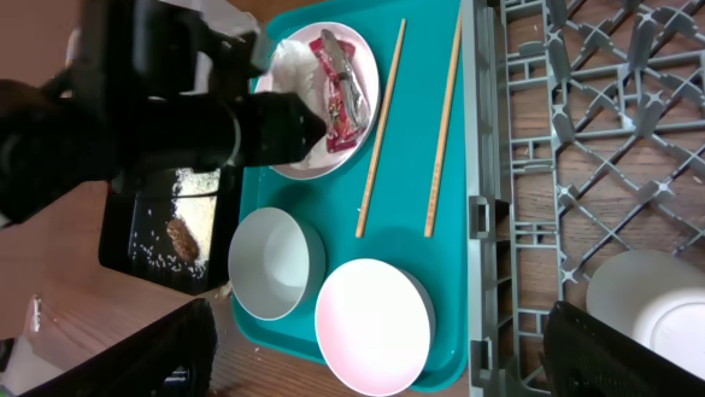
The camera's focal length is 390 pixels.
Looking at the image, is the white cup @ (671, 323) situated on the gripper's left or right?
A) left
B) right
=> B
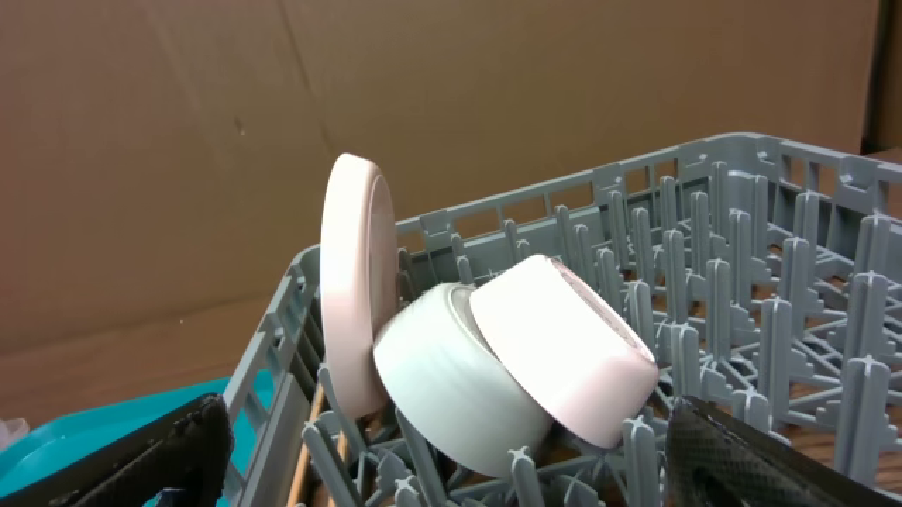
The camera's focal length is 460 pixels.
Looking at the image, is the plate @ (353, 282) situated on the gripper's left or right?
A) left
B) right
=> A
